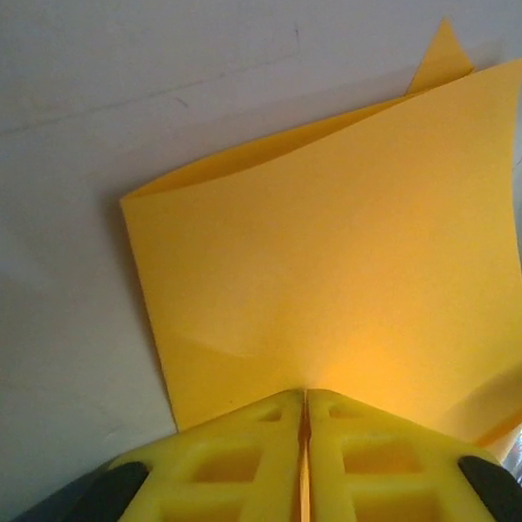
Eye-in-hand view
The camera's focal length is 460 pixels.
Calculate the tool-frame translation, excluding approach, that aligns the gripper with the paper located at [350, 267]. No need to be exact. Right: 0.01m; up: 0.03m.
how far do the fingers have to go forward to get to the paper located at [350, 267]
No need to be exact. 0.01m.
